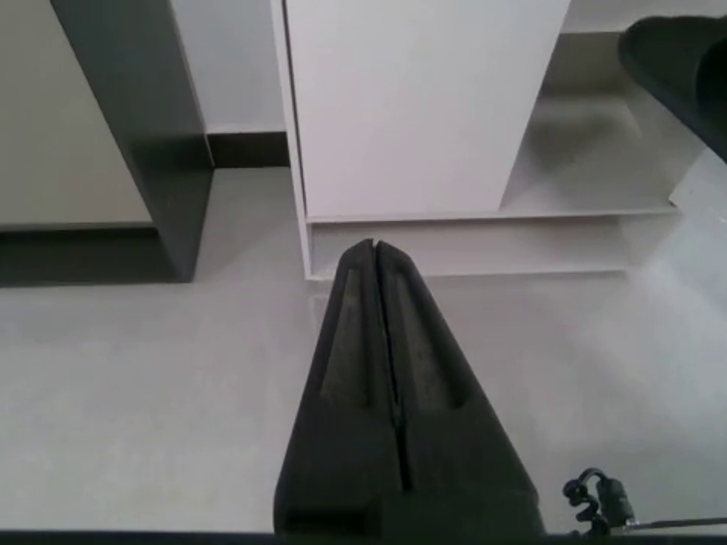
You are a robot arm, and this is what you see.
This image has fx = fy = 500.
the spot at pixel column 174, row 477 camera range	536 millimeters
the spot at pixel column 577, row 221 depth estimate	715 millimeters
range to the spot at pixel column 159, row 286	677 millimeters
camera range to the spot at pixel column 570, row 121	680 millimeters
